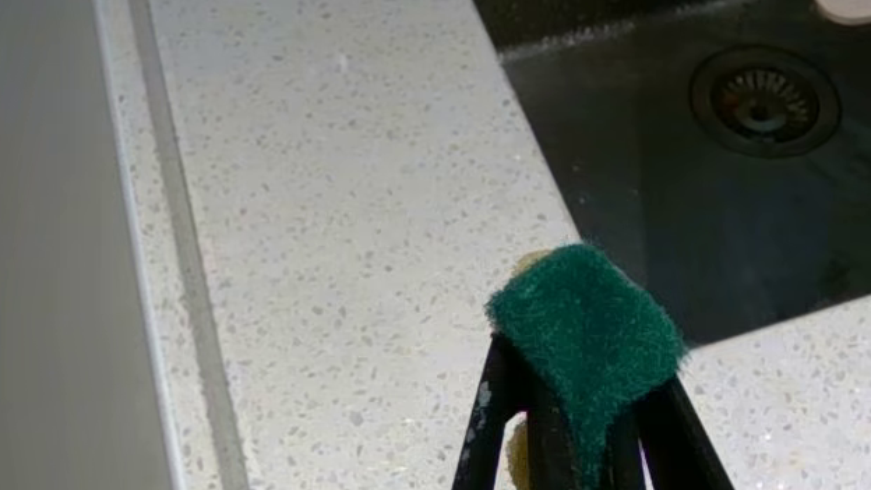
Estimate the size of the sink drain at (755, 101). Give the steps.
Real size ~ 11.5 cm
Edges: (691, 101), (836, 101)
Size in pixels = 836 - 691 = 145 px
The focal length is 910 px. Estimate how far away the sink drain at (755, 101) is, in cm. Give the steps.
Depth = focal length * real size / size in pixels = 910 * 11.5 / 145 = 72.2 cm
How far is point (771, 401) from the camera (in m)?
0.34
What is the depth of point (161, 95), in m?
0.43
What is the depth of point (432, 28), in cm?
44.8
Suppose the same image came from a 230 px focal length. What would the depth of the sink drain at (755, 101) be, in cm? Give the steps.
Depth = focal length * real size / size in pixels = 230 * 11.5 / 145 = 18.2 cm
